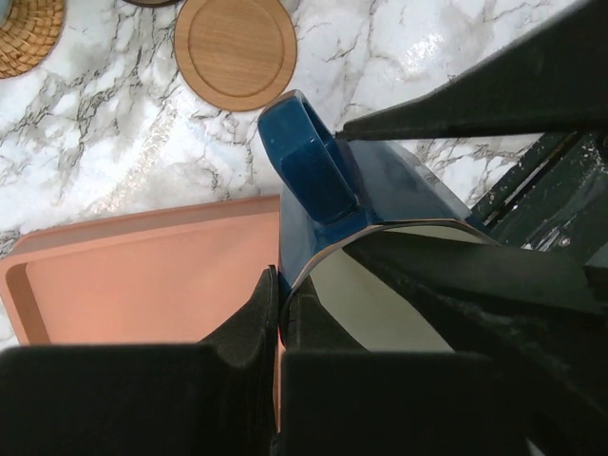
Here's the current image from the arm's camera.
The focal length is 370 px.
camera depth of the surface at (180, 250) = 31.1 centimetres.
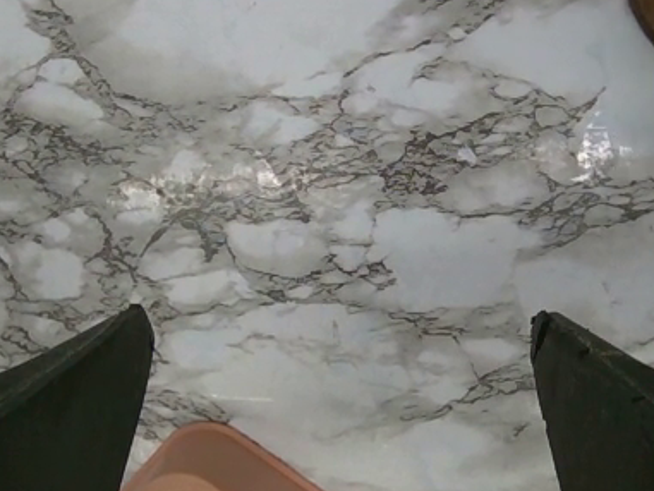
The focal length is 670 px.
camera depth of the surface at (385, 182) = 26.5 centimetres.
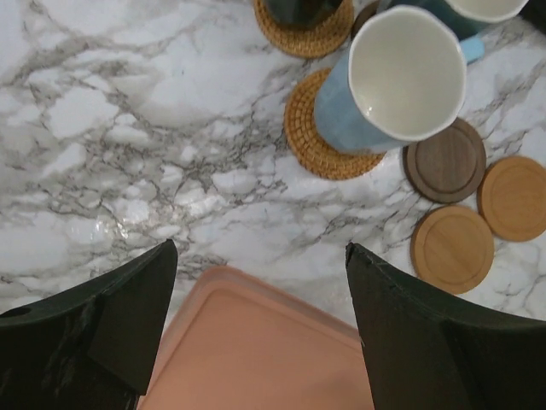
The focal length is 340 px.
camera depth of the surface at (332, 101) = 23.3 centimetres.
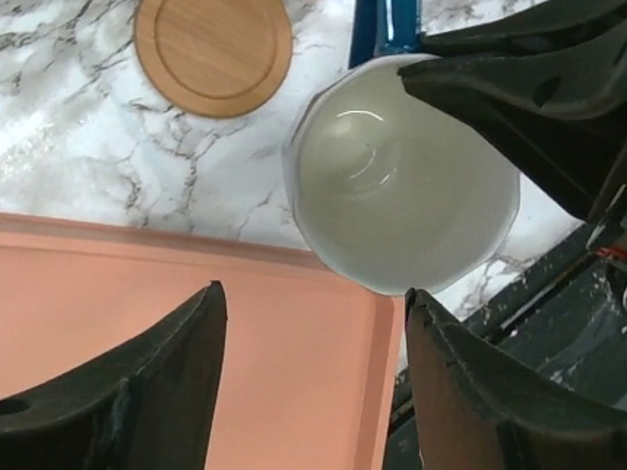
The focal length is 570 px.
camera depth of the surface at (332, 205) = 21.7 centimetres.
